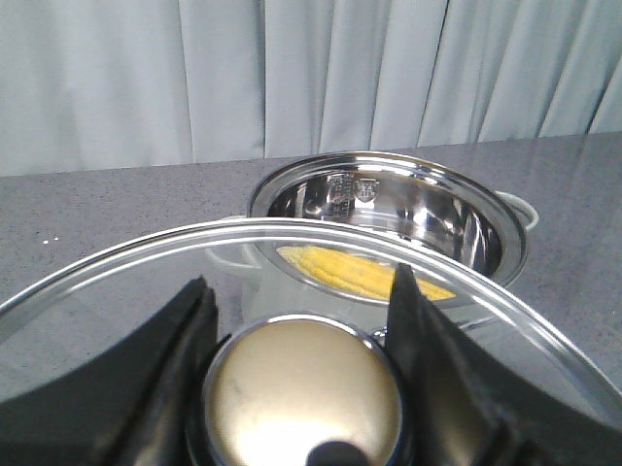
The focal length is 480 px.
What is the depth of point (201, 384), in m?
0.094
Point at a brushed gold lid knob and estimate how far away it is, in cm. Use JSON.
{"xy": [301, 399], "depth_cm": 9.1}
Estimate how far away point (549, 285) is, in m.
0.552
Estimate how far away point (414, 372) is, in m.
0.101
